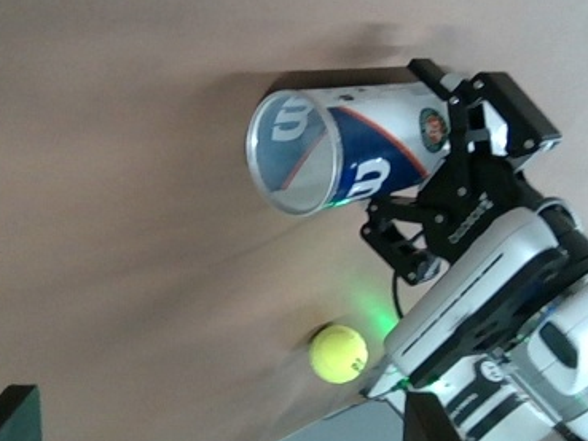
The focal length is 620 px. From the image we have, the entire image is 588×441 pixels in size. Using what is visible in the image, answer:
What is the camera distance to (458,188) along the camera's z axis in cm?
38.5

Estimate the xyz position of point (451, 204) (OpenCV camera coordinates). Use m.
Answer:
(0.098, -0.010, 0.390)

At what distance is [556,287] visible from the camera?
34.8cm

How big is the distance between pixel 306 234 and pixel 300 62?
7.89 inches

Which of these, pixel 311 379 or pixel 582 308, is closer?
pixel 582 308

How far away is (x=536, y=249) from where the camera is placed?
33.2 centimetres

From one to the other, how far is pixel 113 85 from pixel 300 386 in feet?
2.086

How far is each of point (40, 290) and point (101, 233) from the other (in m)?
0.052

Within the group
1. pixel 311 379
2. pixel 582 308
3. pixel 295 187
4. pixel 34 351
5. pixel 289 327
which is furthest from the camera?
pixel 311 379

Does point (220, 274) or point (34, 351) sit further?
point (220, 274)

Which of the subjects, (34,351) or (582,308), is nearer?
(582,308)

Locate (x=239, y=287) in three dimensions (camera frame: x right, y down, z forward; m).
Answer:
(-0.047, 0.057, 0.530)

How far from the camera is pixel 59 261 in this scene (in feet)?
1.190

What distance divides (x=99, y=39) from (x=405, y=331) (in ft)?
0.834

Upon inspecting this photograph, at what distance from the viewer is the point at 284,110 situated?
1.188ft

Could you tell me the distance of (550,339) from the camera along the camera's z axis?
0.351 metres

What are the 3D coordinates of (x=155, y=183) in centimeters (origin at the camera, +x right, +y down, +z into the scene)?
(-8.3, -2.2, 36.5)

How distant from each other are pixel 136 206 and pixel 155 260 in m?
0.065

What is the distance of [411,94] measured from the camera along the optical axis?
38.5cm

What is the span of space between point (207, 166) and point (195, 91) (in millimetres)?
65

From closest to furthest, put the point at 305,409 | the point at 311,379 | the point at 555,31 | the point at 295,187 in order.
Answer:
the point at 295,187 → the point at 555,31 → the point at 311,379 → the point at 305,409

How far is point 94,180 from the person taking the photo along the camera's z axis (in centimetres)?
33.2

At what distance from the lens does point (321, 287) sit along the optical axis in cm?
64.2
